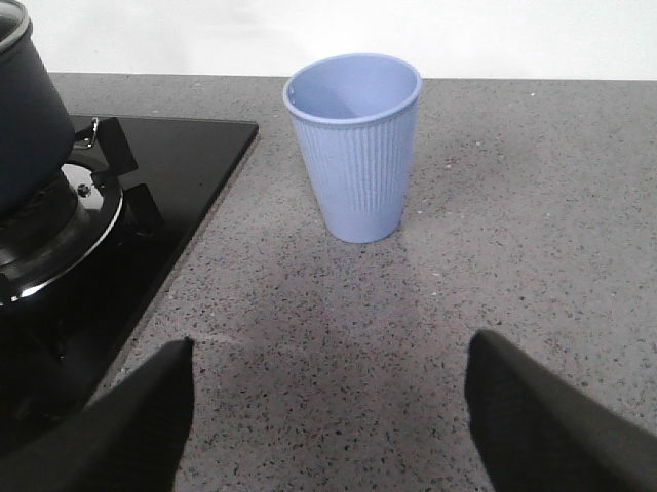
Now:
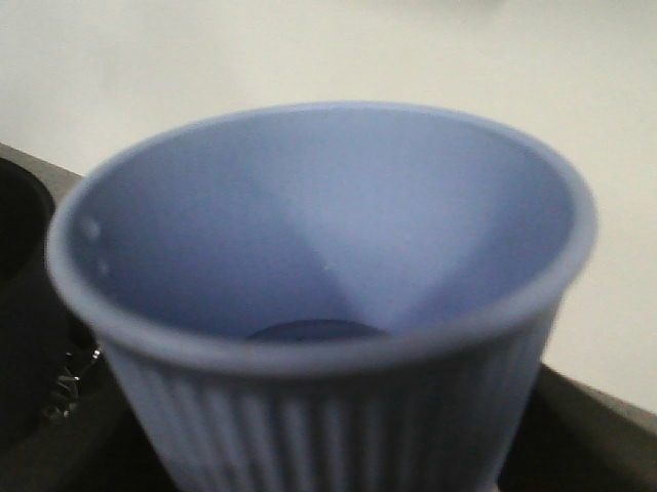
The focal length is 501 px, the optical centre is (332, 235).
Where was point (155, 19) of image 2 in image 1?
out of view
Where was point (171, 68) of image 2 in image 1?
out of view
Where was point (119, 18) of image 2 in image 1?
out of view
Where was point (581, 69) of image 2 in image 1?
out of view
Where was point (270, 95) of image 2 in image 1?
out of view
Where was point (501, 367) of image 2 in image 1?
on the gripper
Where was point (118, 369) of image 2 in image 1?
on the gripper
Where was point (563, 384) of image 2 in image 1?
on the gripper
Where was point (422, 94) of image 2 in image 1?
out of view
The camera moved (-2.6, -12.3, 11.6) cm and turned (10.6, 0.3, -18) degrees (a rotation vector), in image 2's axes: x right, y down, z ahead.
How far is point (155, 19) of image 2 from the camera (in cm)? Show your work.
Match in image 1: out of view, so can't triangulate
Depth by eye ~ 41.8 cm
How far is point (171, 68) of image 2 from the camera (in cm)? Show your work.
Match in image 1: out of view, so can't triangulate
Depth by eye ~ 43.4 cm
